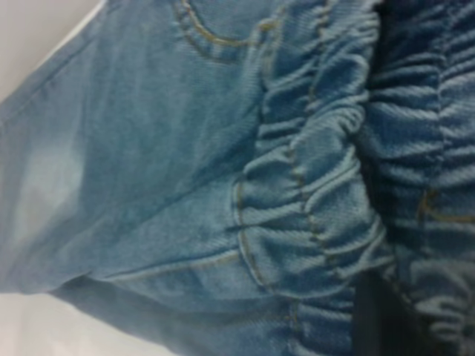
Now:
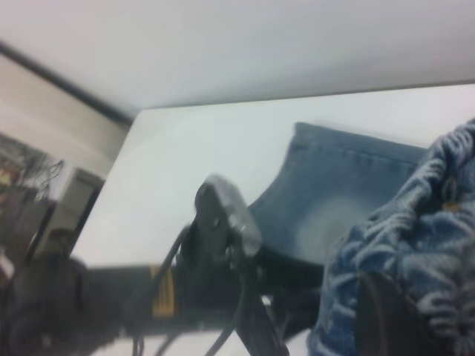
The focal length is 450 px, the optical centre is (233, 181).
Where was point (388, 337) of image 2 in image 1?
on the gripper
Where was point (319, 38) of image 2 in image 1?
out of view
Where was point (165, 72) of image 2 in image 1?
out of view
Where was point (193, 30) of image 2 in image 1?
out of view
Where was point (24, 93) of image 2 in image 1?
out of view
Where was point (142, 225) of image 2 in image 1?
out of view
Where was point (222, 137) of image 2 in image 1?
out of view
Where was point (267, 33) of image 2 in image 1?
out of view
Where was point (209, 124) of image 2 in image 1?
out of view
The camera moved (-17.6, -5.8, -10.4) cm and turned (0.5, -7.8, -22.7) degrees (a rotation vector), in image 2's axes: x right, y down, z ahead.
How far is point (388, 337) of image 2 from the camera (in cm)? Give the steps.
Match in image 1: it moves with the camera, so can't triangulate
Estimated depth ~ 8.9 cm
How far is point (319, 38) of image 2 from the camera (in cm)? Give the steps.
Match in image 1: out of view, so can't triangulate
Estimated depth ~ 54.1 cm
